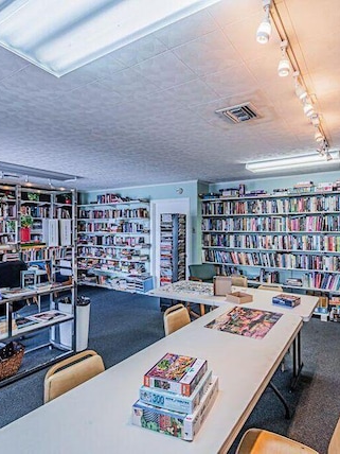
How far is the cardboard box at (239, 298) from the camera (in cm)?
294.1
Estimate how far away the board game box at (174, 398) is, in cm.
113.2
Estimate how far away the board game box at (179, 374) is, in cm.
119.6
